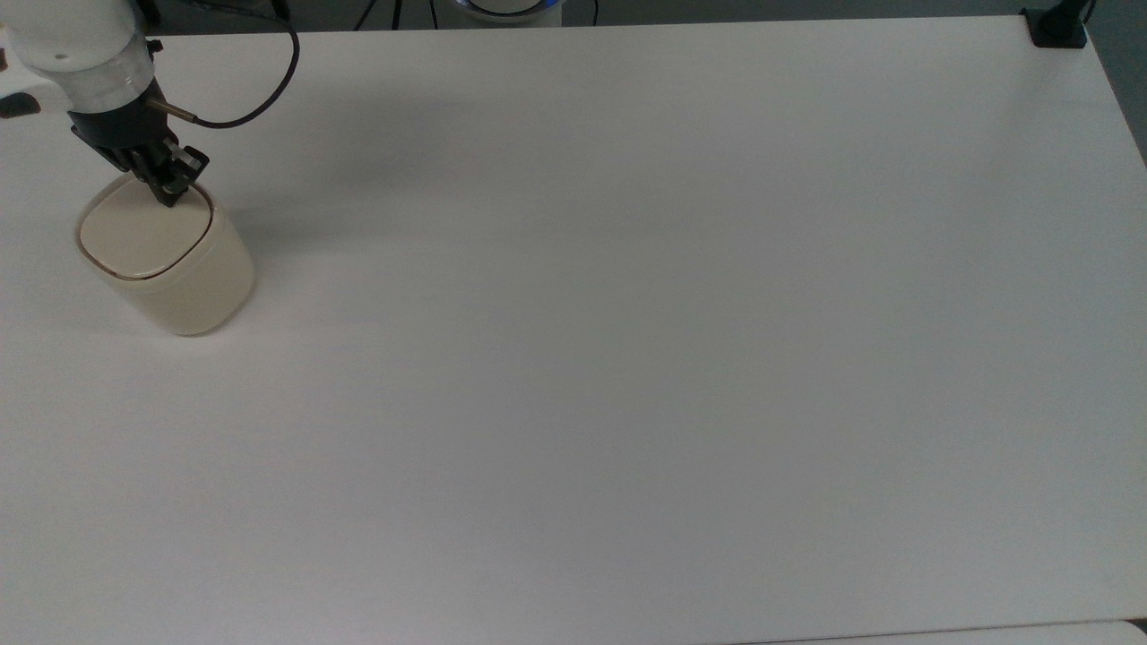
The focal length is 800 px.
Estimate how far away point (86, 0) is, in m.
0.546
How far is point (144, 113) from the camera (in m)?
0.660
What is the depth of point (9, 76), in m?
0.589
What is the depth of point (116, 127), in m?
0.653
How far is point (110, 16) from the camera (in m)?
0.578
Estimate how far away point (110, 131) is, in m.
0.653
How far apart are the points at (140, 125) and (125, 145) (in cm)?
2.4
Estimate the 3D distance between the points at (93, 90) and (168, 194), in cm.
19.3
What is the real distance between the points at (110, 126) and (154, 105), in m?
0.039
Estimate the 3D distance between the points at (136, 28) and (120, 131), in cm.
9.1
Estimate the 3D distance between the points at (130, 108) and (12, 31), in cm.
9.9
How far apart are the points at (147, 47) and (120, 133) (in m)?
0.076
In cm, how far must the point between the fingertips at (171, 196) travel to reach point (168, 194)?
2.1
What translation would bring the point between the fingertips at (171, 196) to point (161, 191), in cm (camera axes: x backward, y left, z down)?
3.1, -0.6, 0.0
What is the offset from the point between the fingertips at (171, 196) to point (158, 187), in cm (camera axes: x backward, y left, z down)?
3.6, -0.5, -0.3
